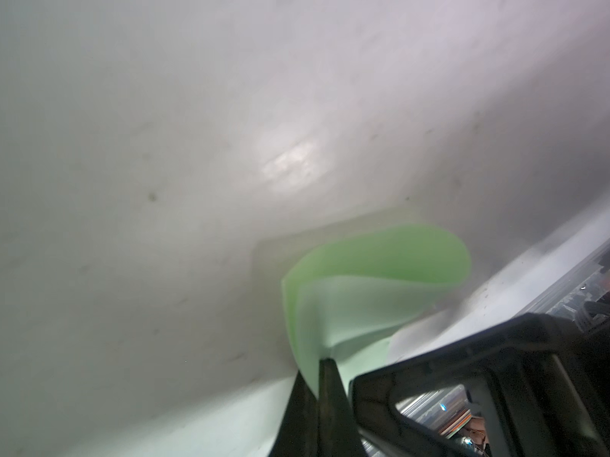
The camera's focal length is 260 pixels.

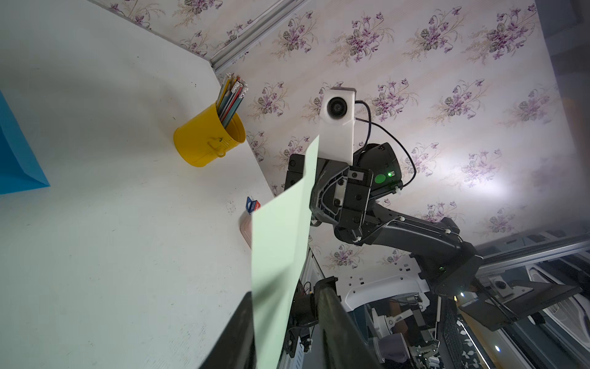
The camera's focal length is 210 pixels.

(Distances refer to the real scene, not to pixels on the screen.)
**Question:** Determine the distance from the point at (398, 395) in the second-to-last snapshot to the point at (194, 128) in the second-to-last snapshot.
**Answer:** 117 millimeters

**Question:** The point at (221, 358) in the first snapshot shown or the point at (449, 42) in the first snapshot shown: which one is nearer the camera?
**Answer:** the point at (449, 42) in the first snapshot shown

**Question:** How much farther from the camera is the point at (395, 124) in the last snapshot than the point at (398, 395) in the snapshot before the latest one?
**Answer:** 640 millimeters

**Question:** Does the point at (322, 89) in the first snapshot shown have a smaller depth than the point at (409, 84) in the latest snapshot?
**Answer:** yes

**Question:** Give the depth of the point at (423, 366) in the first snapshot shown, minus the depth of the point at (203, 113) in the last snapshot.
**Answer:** -295 millimeters

